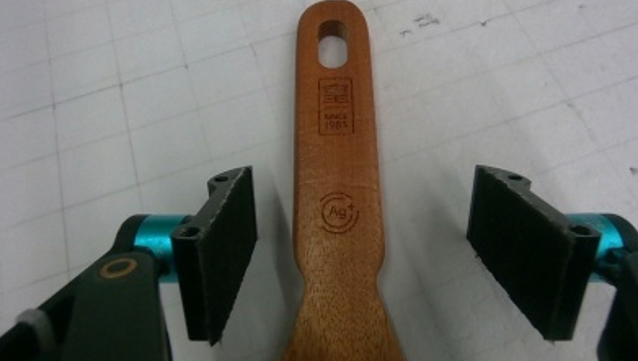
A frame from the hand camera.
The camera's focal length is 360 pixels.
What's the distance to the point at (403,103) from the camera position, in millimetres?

116 millimetres

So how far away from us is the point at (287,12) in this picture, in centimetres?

13.0 centimetres

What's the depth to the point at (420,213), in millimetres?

104 millimetres

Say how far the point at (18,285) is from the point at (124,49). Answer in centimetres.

8.3 centimetres

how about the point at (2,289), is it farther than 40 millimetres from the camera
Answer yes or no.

yes

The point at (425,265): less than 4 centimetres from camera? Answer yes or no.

no

